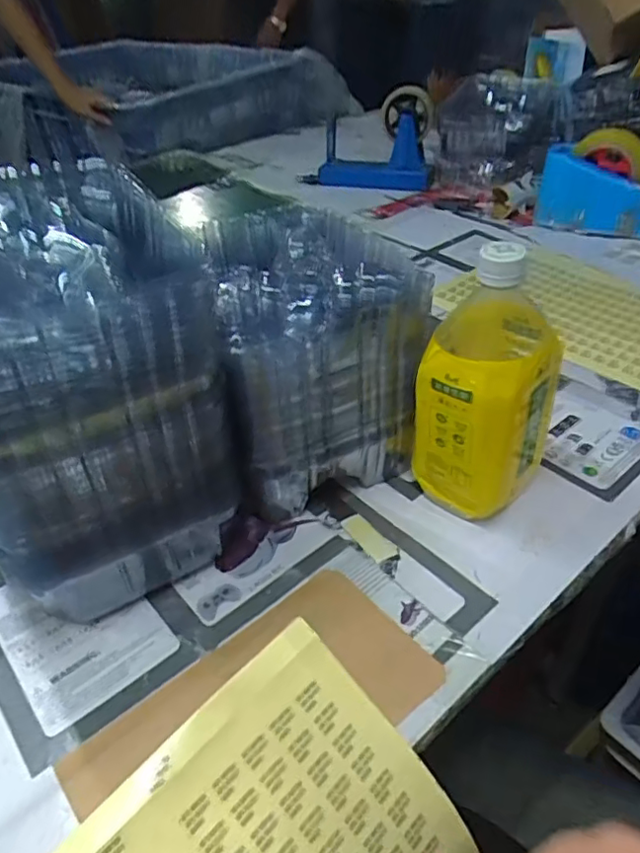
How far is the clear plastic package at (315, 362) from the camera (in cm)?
50.4
